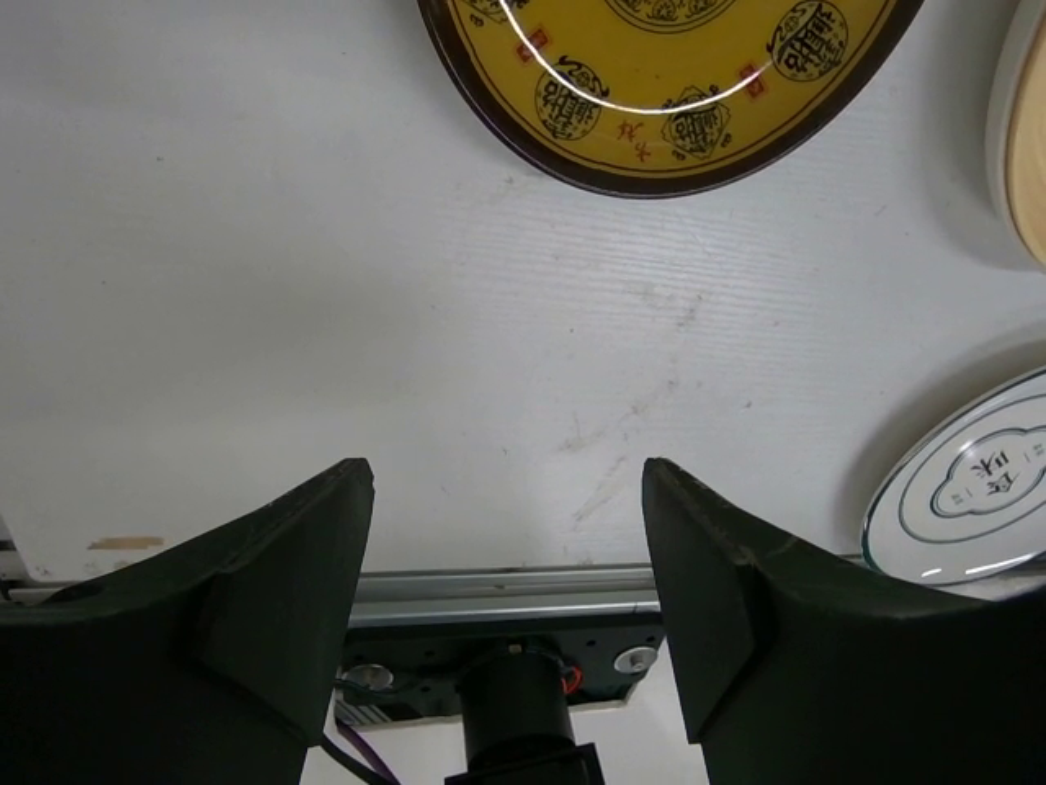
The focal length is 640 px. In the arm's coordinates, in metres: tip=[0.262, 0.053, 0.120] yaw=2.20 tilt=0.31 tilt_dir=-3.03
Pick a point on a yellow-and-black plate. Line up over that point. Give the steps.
Yellow-and-black plate: at (670, 82)
Where the gripper would land: (465, 275)
Offset right in the image ≈ 0.066 m
Offset up in the image ≈ 0.066 m
Image right, in the arm's axes = (cos(yaw), sin(yaw)) = (cos(2.20), sin(2.20)) = (-0.589, 0.808)
Image up, in the arm's axes = (-sin(yaw), cos(yaw)) = (-0.808, -0.589)
Move = offset right × image right + offset up × image up = 0.066 × (-0.589, 0.808) + 0.066 × (-0.808, -0.589) = (-0.092, 0.014) m
Goal = tip + move = (0.262, 0.053) + (-0.092, 0.014) = (0.170, 0.067) m
Distance to move = √((-0.092)² + 0.014²) = 0.093 m
Lined up already (within 0.02 m)? 0.093 ≥ 0.02, so no
